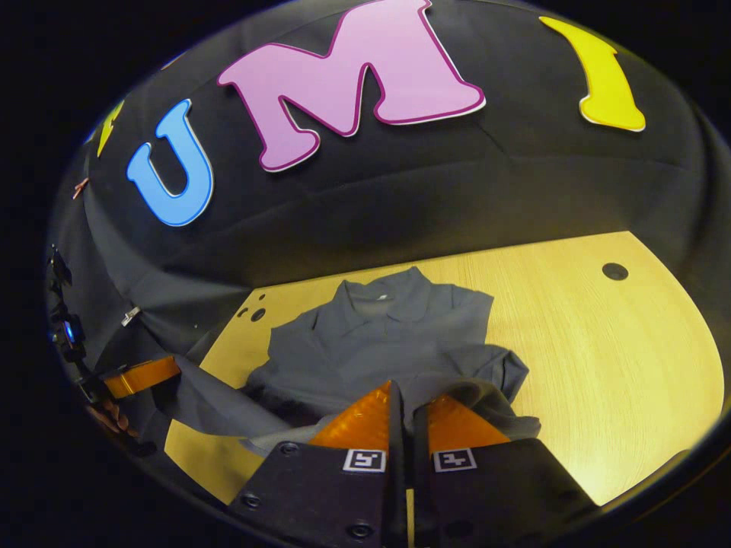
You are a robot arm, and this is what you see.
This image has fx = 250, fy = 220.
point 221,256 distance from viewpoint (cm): 59.1
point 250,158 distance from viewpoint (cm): 33.7
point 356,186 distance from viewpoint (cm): 37.2
